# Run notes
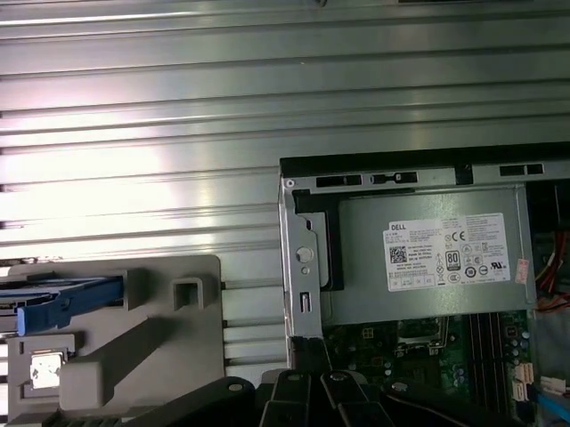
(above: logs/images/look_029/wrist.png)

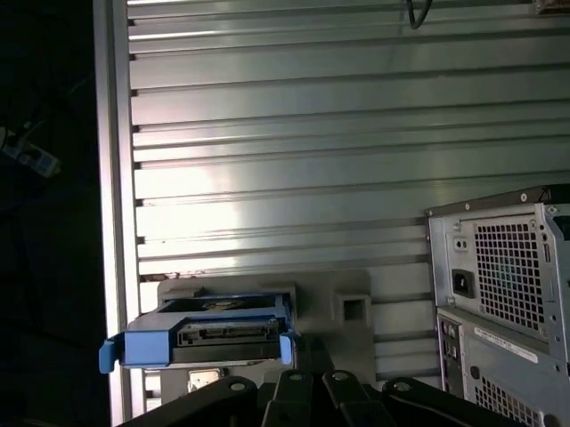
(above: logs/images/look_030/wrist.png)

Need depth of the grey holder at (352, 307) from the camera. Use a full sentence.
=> The picture puts the grey holder at (352, 307) at a depth of 34.9 cm.
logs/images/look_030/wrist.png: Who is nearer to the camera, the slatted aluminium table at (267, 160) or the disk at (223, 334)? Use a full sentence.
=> In the comparison between the slatted aluminium table at (267, 160) and the disk at (223, 334), the closer to the camera is the disk.
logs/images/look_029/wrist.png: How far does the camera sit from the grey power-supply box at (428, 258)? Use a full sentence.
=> Relative to the camera, the grey power-supply box at (428, 258) sits at a depth of 21.6 cm.
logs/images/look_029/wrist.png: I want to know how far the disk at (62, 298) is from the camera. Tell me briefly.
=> The disk at (62, 298) is at a depth of 23.7 cm.
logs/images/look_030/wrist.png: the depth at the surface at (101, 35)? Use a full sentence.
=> The camera is separated from the surface at (101, 35) by 37.6 cm.
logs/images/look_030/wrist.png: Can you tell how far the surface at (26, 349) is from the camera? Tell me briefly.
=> The surface at (26, 349) is at a depth of 114.7 cm.
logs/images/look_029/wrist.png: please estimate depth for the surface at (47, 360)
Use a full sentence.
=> The surface at (47, 360) has a depth from the camera of 34.0 cm.
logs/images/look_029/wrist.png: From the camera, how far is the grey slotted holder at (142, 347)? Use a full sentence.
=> From the look of it, the grey slotted holder at (142, 347) is 31.2 cm from the camera.
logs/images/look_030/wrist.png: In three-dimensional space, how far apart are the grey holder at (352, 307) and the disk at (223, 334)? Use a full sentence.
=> The distance from the grey holder at (352, 307) to the disk at (223, 334) is 17.3 cm.
